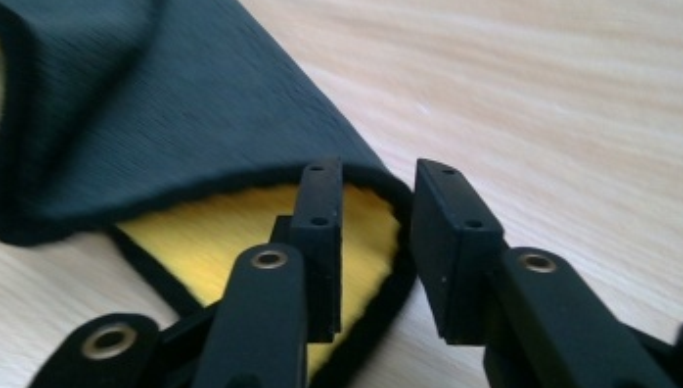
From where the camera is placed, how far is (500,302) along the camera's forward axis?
0.069 m

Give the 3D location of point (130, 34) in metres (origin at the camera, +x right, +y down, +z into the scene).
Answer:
(-0.090, -0.068, 0.179)

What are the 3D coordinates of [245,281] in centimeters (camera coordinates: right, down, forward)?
(-1.4, 1.3, 6.5)

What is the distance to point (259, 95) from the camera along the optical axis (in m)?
0.169

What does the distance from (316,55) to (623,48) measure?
140 mm

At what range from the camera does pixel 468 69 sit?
0.594ft

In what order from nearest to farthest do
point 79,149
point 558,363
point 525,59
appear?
point 558,363
point 79,149
point 525,59

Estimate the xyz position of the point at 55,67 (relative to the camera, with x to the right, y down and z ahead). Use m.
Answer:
(-0.111, -0.049, 0.163)

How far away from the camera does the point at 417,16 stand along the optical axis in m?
0.198

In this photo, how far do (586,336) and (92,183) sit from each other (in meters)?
0.148

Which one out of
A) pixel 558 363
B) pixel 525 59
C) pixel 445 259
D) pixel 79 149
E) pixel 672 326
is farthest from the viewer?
pixel 525 59

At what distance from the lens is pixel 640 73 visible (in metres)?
0.182

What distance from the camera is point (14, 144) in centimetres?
14.9

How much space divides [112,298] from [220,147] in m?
0.060

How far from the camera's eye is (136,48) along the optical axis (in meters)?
0.178

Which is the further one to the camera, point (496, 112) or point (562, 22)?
point (562, 22)

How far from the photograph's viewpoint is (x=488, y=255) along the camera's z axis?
0.240 feet

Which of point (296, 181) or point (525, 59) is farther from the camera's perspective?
point (525, 59)

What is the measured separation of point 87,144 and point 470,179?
14.2cm

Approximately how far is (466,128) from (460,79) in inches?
1.05

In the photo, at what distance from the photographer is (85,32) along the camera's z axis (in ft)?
0.556

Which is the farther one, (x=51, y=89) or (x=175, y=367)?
(x=51, y=89)

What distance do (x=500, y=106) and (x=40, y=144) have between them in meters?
0.175
